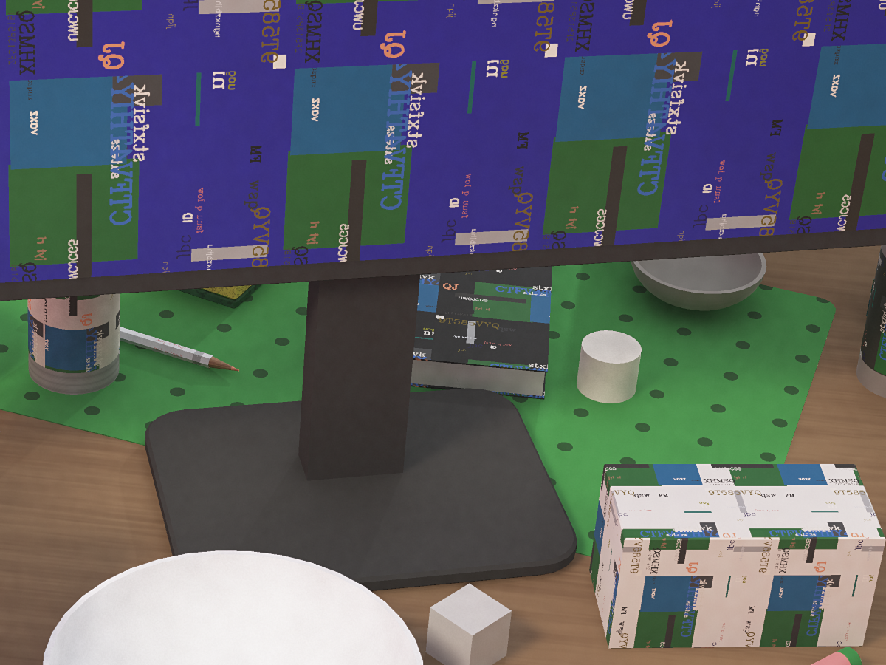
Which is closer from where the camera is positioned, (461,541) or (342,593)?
(342,593)

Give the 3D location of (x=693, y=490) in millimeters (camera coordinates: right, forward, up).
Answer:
(131, 1335, -83)

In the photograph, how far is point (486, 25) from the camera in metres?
1.278

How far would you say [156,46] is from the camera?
1.240m

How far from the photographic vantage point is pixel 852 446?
1.509 metres

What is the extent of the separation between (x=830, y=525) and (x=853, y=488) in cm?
3.8

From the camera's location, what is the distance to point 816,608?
1.334 m

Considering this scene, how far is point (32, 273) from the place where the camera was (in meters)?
1.292

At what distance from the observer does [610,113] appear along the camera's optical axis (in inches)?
52.14

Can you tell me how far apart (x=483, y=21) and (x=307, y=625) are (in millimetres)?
317

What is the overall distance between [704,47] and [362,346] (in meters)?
0.244

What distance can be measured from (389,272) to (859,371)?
1.199 feet

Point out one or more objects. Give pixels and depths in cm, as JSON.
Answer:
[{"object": "block", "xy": [468, 629], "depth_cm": 129.2}, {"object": "box", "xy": [735, 556], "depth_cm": 130.9}]

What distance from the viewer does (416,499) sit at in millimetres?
1414

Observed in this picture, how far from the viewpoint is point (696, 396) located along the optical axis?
1.540 meters

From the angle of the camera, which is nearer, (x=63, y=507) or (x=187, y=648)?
(x=187, y=648)

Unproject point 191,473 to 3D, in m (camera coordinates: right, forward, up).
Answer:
(-0.140, 1.417, -0.079)
